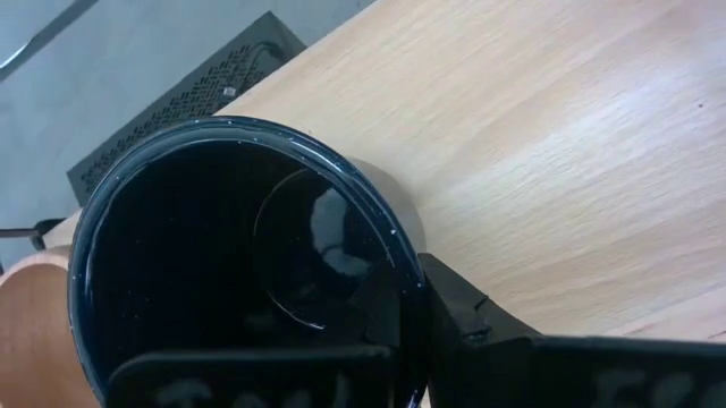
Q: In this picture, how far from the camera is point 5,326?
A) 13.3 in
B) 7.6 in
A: B)
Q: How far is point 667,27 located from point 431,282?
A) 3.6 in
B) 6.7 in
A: B)
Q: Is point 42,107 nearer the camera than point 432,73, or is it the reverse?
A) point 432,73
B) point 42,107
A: A)
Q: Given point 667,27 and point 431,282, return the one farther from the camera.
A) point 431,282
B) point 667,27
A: B)
